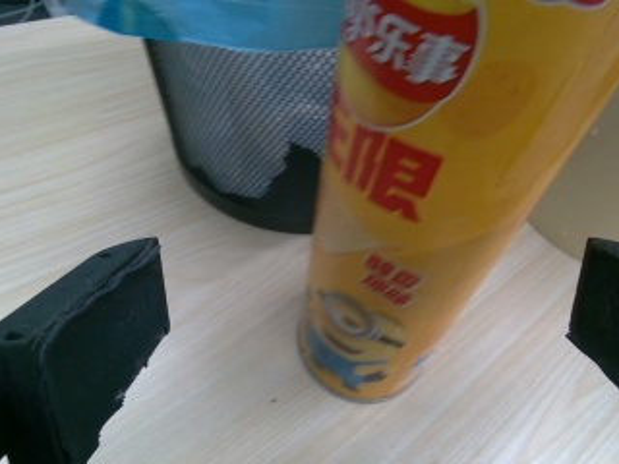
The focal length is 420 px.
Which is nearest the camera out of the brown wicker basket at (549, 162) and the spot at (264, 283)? Can't see any brown wicker basket.
what is distance of the bin at (242, 145) to the camera About 0.227 metres.
Point to the crisp can. (407, 194)
